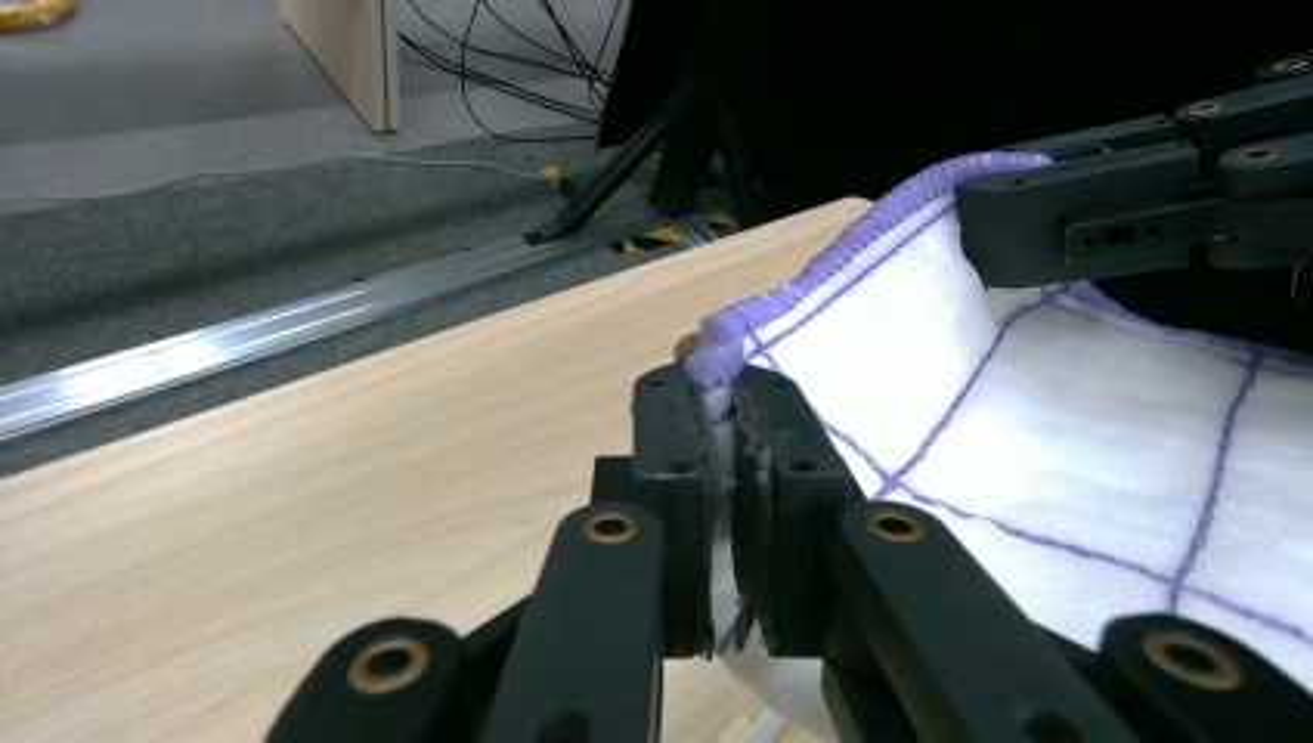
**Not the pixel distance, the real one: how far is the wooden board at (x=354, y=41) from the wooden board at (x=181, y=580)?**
148.3 cm.

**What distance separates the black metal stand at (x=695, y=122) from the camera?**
133.0 cm.

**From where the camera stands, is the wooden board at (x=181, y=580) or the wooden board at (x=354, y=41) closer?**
The wooden board at (x=181, y=580).

